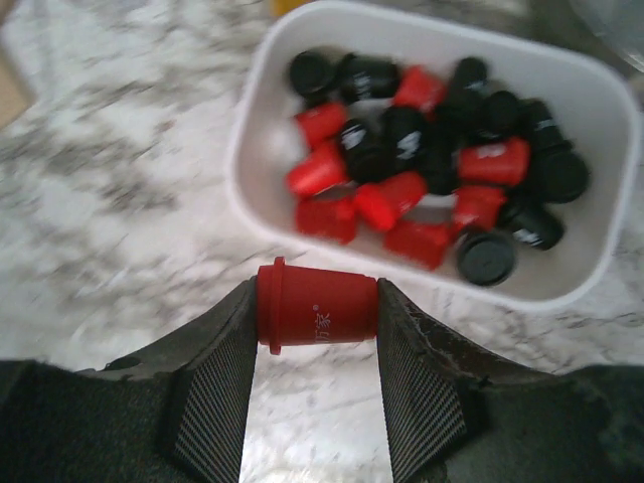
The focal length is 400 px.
> How far off is the surface at (294,172) from the surface at (105,19)?
~22.3 centimeters
> For this image, determine the depth of the surface at (294,172).
~28.5 centimeters
> Where along the depth axis is the surface at (178,286), counting from the camera?
~31.5 centimeters
> Could you estimate how far the surface at (105,19) is from the camera?
~33.5 centimeters
> I want to know how far the surface at (351,38) is from the camera.
~27.8 centimeters
> Find the difference in distance from the camera, the surface at (494,286) versus the surface at (288,336).
~11.1 centimeters
